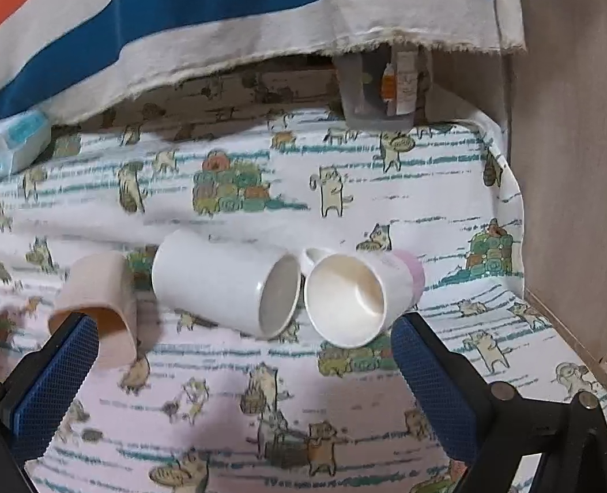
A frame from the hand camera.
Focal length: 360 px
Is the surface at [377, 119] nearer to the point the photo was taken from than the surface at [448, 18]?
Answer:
No
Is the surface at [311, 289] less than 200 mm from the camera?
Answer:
No
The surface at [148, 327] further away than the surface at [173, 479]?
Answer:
Yes
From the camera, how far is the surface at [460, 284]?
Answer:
377 mm from the camera.
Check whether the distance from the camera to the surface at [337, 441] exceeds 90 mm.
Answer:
Yes
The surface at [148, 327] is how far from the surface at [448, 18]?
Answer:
Roughly 381 mm.
